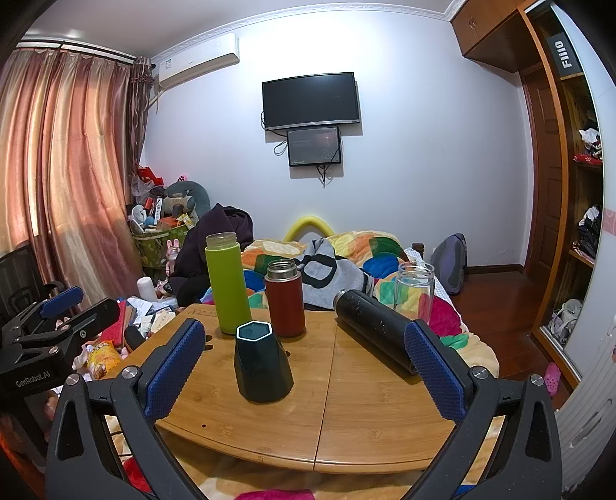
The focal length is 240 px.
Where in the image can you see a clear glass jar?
(415,290)

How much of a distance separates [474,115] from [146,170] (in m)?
3.012

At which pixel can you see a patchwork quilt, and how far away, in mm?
[358, 254], 1029 mm

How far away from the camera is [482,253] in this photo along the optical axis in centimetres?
175.0

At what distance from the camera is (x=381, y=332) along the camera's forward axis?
317mm

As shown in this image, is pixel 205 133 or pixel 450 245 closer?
pixel 450 245

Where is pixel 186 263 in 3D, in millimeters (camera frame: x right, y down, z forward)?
(-586, 41, 1113)

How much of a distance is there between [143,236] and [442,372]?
7.079 feet

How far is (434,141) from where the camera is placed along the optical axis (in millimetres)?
1542

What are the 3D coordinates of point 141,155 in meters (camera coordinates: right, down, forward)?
(-1.680, -1.047, 1.904)

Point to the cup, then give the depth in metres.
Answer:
(263, 364), 0.250 metres

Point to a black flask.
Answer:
[375, 333]

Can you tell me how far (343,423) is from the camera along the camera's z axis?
21.9 cm

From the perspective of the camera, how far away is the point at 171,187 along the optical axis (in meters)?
1.921

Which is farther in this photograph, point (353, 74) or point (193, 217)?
point (193, 217)

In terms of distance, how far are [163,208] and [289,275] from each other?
1933 mm

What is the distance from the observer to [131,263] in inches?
66.18

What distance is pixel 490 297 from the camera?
1440 millimetres

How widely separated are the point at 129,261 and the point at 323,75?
7.267 feet

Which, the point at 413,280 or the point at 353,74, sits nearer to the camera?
the point at 413,280

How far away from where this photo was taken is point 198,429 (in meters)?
0.205
